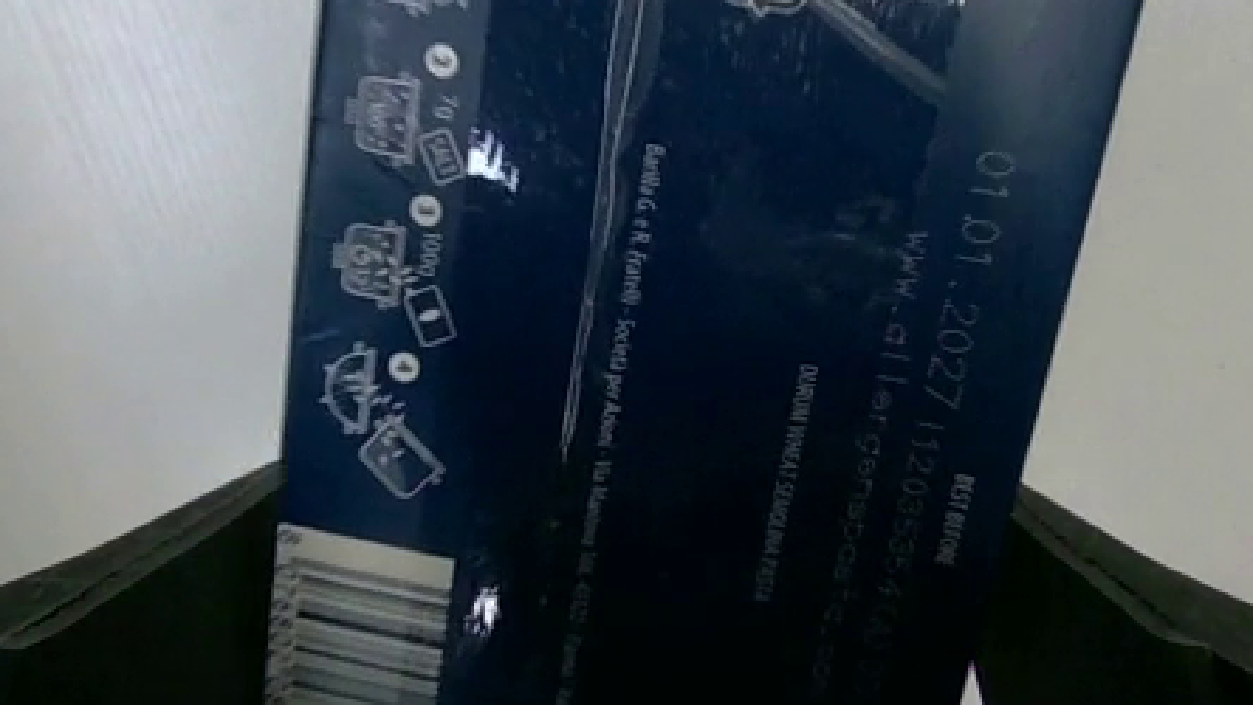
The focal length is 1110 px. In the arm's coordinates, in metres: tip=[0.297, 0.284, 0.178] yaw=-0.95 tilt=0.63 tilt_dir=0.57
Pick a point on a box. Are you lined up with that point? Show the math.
Box: pixel (675, 356)
Going straight down, the gripper lands at: (630, 489)
Offset right in the picture: about 0.005 m
Offset up in the picture: about 0.026 m
Picture right, in the arm's axes = (cos(yaw), sin(yaw)) = (cos(-0.95), sin(-0.95)) = (0.582, -0.813)
Picture up, in the arm's axes = (-sin(yaw), cos(yaw)) = (0.813, 0.582)
Move = offset right * picture right + offset up * picture up = 0.005 * (0.582, -0.813) + 0.026 * (0.813, 0.582) = (0.024, 0.011) m
Target = tip + move = (0.297, 0.284) + (0.024, 0.011) = (0.321, 0.295) m
Length of the move = sqrt(0.024^2 + 0.011^2) = 0.026 m
Lined up (within 0.02 m)? 0.026 >= 0.02, so no
